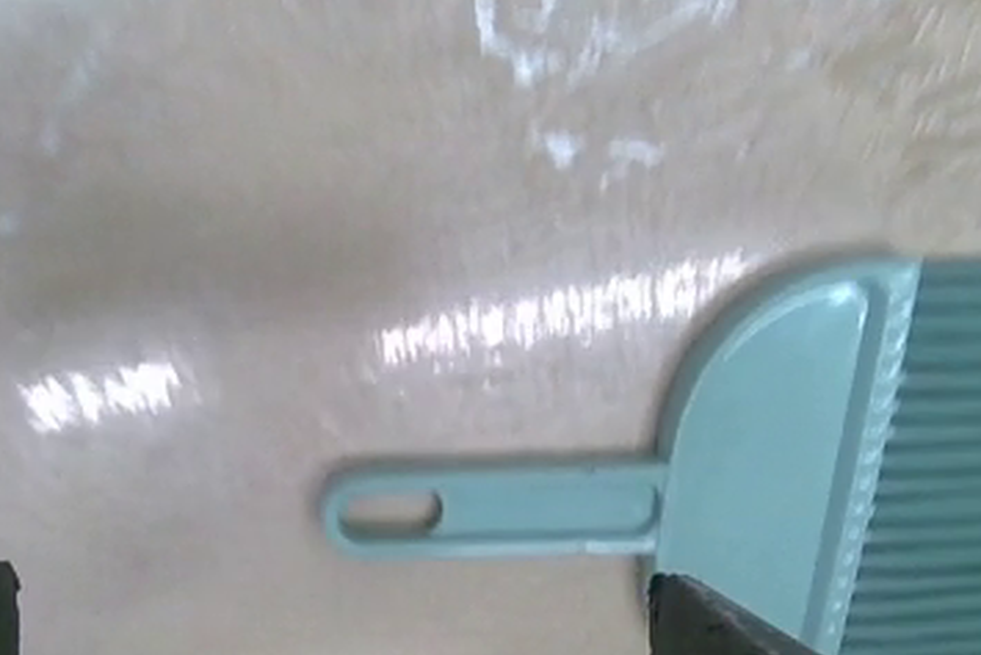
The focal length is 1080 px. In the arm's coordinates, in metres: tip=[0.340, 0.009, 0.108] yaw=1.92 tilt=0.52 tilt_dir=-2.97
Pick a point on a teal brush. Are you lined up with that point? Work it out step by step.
Teal brush: at (882, 426)
Spot straight below the gripper: (300, 385)
Error right in the image ≈ 0.141 m
Error up in the image ≈ -0.015 m
Image right, in the arm's axes = (cos(yaw), sin(yaw)) = (cos(1.92), sin(1.92)) = (-0.342, 0.940)
Image up, in the arm's axes = (-sin(yaw), cos(yaw)) = (-0.940, -0.342)
Move = error right · image right + error up · image up = 0.141 · (-0.342, 0.940) + (-0.015) · (-0.940, -0.342) = (-0.034, 0.138) m
New position = tip + move = (0.340, 0.009) + (-0.034, 0.138) = (0.306, 0.147) m
Length of the move = √((-0.034)² + 0.138²) = 0.142 m
Lined up (within 0.02 m)? 0.142 ≥ 0.02, so no
